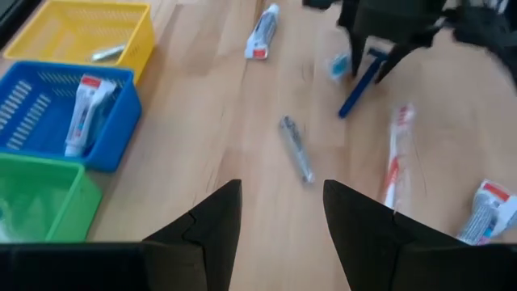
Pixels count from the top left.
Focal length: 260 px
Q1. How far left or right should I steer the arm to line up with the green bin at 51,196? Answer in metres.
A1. left by 0.238

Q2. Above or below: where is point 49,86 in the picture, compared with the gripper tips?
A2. above

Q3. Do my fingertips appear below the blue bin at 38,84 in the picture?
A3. yes

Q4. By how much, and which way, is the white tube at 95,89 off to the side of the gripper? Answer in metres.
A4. left by 0.201

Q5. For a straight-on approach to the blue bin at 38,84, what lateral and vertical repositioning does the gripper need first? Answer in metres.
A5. left by 0.289; up by 0.019

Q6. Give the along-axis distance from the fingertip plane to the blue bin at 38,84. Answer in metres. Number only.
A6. 0.233

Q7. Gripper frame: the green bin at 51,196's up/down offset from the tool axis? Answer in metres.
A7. down by 0.091

